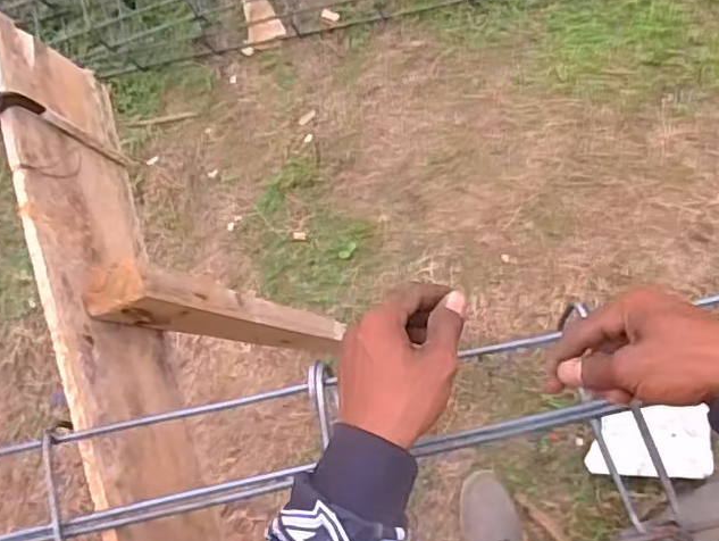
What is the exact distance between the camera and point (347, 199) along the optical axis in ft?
4.667

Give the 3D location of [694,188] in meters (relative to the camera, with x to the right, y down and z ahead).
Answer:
(0.636, -0.150, 1.284)

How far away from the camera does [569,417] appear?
19.16 inches

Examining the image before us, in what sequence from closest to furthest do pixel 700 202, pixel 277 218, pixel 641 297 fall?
pixel 641 297 < pixel 700 202 < pixel 277 218

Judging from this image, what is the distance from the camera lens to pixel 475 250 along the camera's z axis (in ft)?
4.443

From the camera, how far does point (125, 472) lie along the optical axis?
0.575 meters

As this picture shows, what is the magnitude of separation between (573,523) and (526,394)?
0.247m

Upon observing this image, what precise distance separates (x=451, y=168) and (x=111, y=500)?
1.000 m

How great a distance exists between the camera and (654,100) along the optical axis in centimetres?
134.0

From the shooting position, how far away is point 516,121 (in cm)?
137.0

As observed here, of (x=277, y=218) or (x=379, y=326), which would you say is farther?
(x=277, y=218)

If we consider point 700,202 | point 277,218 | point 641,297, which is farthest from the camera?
point 277,218

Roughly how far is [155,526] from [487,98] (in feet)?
3.547

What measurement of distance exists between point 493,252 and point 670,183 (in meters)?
0.355

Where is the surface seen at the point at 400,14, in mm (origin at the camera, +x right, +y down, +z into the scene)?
(90, -514, 1463)

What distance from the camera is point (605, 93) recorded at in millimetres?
1356

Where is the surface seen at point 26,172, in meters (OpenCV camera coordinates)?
(-0.290, -0.082, 0.632)

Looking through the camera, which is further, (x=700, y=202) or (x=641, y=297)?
(x=700, y=202)

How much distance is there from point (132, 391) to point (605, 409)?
41.8 centimetres

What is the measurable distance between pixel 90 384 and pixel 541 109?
1.062 metres

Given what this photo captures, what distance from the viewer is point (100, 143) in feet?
2.456

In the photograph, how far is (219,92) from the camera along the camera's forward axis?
4.919 feet
